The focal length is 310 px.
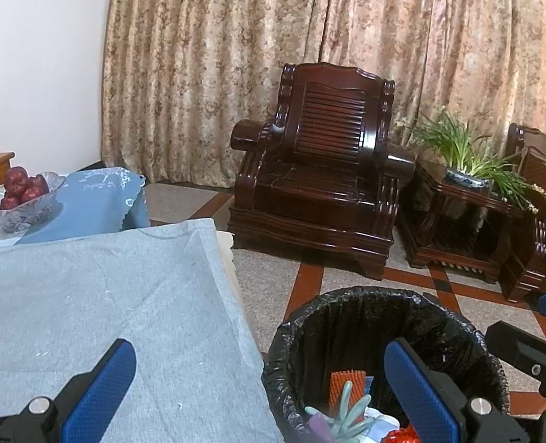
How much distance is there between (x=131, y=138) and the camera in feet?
7.54

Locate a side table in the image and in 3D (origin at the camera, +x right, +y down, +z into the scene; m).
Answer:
(463,195), at (0.967, -0.158, 1.353)

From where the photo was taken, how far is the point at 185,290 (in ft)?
1.50

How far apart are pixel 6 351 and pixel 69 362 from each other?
118 mm

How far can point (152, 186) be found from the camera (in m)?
2.32

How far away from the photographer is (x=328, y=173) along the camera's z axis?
170.5 centimetres

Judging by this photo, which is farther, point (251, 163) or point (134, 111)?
point (134, 111)

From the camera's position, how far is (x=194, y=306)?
1.391ft

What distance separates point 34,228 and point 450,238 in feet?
6.54

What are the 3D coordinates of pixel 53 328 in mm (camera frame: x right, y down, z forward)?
(-317, 145, 340)

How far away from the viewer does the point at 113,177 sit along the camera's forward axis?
0.95m

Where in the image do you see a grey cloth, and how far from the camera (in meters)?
(58, 320), 0.355 meters

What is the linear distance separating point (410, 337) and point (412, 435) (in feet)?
0.56

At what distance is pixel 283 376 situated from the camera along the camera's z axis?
0.30m

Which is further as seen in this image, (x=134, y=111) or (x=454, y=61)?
(x=134, y=111)

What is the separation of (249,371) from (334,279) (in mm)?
1113

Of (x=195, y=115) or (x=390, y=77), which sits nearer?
(x=390, y=77)

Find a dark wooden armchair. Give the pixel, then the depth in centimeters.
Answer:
(323, 170), 176.8 centimeters

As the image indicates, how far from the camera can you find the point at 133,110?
7.250 feet

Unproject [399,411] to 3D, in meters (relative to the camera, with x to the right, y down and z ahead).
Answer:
(0.241, 0.344, 0.458)
